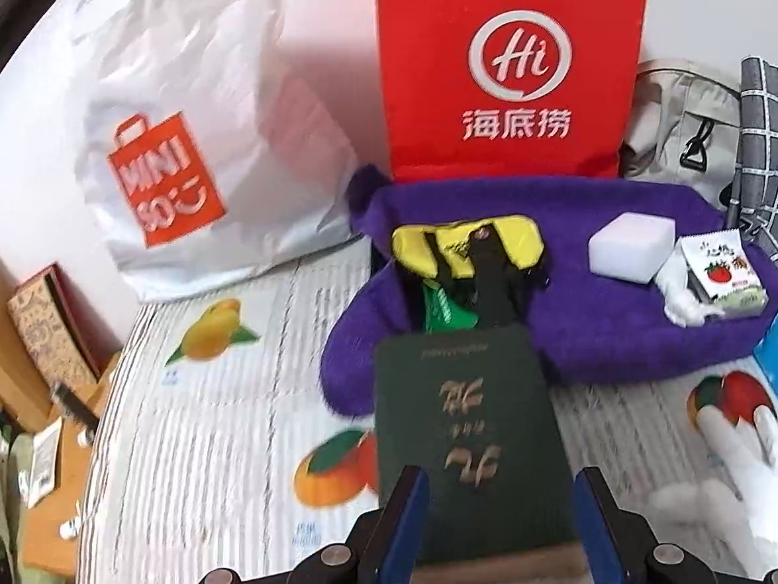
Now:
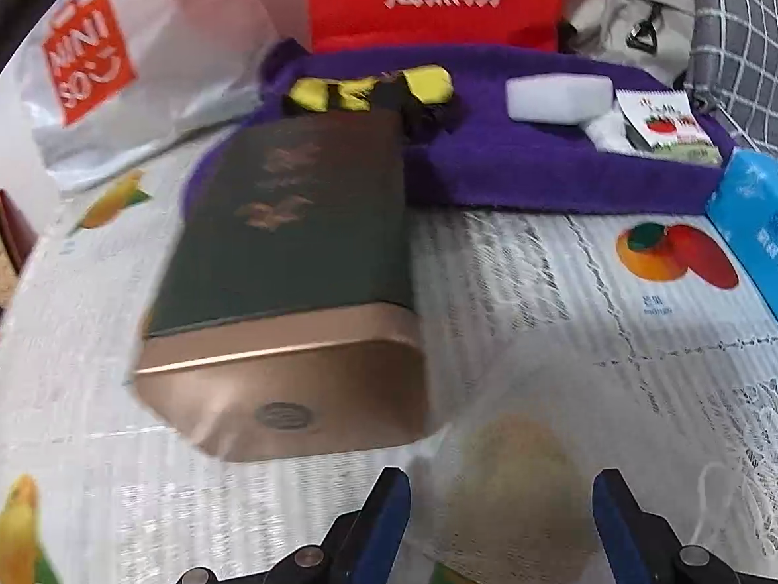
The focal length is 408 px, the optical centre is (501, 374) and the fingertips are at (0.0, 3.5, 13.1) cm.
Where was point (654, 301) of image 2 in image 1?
[716, 456]
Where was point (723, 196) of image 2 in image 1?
[769, 344]
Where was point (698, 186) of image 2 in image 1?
[750, 337]
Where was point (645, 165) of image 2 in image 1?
[711, 333]
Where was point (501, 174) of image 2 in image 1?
[603, 362]
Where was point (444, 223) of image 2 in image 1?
[555, 398]
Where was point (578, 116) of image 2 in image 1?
[651, 273]
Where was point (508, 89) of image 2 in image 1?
[590, 245]
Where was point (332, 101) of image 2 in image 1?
[441, 267]
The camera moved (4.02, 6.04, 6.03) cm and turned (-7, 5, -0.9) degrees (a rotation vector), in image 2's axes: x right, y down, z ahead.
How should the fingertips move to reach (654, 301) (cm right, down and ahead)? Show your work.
In image 1: (716, 456)
Lens distortion: too large to triangulate
Depth ≈ 18.7 cm
Right of the camera ≈ 7.5 cm
Down from the camera ≈ -3.6 cm
Offset = (right, down, depth) − fingertips = (7.5, -3.6, 18.7) − (0.0, 3.5, 13.1) = (7.5, -7.1, 5.6) cm
Between the fingers? no
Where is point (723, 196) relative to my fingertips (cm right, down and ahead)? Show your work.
In image 1: (769, 344)
Lens distortion: too large to triangulate
Depth ≈ 21.3 cm
Right of the camera ≈ 14.1 cm
Down from the camera ≈ -11.3 cm
Offset = (right, down, depth) − fingertips = (14.1, -11.3, 21.3) − (0.0, 3.5, 13.1) = (14.1, -14.8, 8.2) cm
Between the fingers? no
